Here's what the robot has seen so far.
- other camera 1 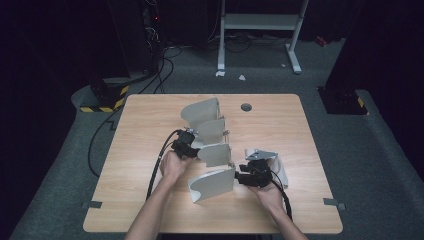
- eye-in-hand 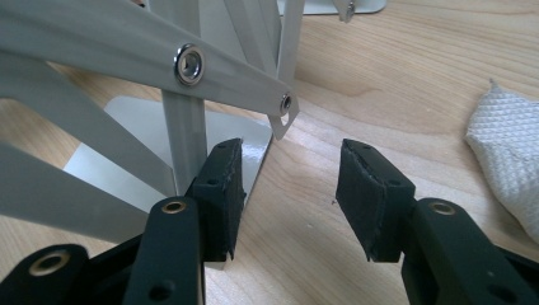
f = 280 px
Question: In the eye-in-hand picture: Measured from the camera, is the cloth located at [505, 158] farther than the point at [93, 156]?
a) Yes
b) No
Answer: b

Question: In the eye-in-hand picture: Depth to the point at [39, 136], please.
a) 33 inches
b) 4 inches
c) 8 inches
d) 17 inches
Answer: c

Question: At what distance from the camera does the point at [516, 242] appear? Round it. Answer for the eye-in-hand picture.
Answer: 5 inches

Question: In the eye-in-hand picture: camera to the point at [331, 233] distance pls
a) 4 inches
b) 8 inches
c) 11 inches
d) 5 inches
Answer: d

